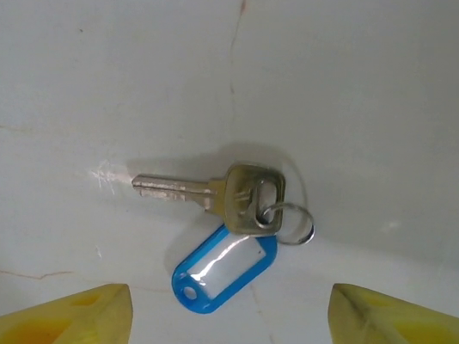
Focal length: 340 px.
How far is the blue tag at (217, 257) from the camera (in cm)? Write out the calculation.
Physical span ≈ 2.3 cm
Endpoints: (204, 241), (242, 287)
Span in pixels = sqrt((242 - 204)^2 + (287 - 241)^2) = 60 px
Distance = focal length * physical span / span in pixels = 340 * 2.3 / 60 = 13.0 cm
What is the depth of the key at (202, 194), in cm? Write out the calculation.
Physical span ≈ 4.5 cm
Endpoints: (133, 187), (259, 200)
Span in pixels = sqrt((259 - 133)^2 + (200 - 187)^2) = 127 px
Distance = focal length * physical span / span in pixels = 340 * 4.5 / 127 = 12.0 cm
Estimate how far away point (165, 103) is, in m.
0.108
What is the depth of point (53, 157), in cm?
12.3
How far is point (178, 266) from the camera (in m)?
0.129
